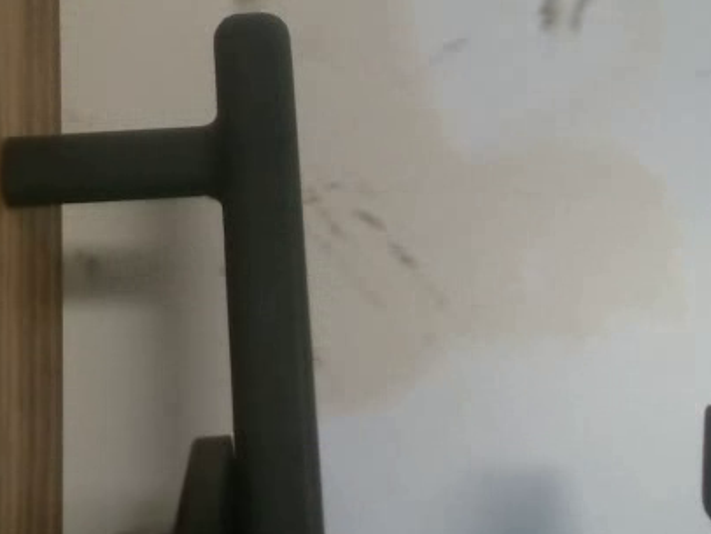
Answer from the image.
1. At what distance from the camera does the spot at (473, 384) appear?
approximately 26.2 cm
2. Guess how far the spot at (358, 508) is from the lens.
approximately 25.3 cm
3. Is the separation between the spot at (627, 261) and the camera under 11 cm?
no
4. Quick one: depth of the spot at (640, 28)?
approximately 28.6 cm
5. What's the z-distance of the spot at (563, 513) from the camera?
approximately 25.6 cm
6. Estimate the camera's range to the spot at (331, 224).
approximately 26.9 cm
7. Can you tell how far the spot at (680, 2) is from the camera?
approximately 28.9 cm
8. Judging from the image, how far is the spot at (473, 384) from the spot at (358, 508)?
approximately 4.1 cm
